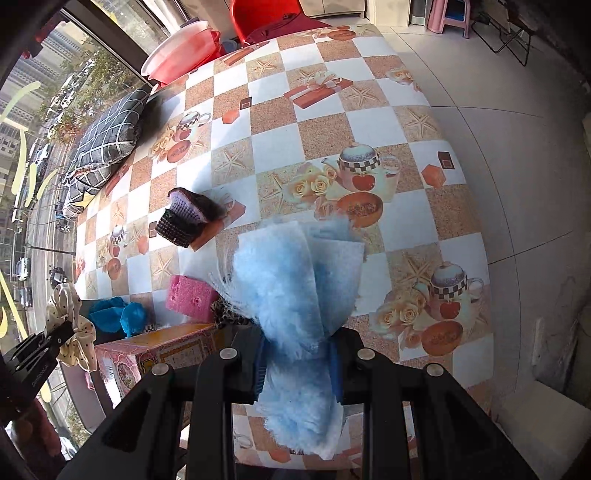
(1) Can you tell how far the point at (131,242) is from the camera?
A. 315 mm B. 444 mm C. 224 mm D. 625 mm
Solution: A.
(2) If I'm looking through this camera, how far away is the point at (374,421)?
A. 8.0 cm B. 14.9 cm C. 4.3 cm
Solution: C.
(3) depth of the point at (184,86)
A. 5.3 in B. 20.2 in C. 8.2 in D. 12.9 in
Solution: D.
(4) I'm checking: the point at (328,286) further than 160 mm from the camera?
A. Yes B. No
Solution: B.
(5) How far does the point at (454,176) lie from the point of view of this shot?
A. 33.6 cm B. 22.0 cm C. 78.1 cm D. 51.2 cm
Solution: B.
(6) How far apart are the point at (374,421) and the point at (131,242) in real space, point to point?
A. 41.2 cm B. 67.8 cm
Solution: A.
